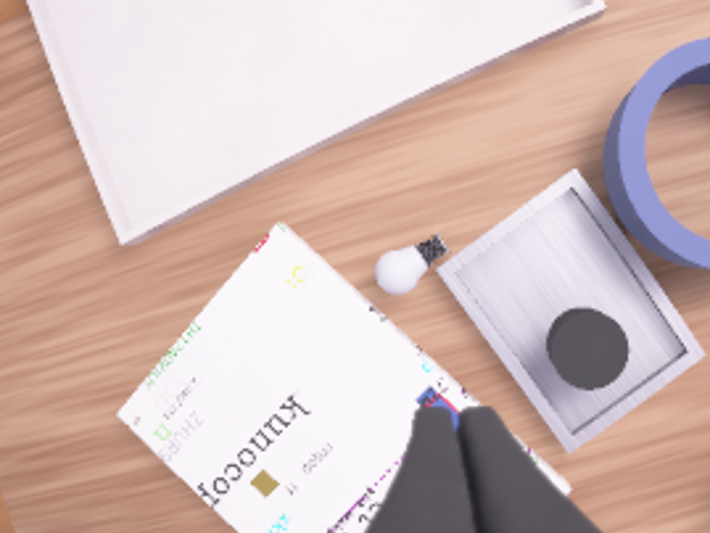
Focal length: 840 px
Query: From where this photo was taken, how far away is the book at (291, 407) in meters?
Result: 0.382
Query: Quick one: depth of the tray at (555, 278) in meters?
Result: 0.372
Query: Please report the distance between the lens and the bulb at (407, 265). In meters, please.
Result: 0.368
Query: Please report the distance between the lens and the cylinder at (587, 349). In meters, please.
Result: 0.338
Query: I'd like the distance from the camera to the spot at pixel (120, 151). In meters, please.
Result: 0.405
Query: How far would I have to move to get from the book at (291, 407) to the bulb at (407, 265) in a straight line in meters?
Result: 0.085
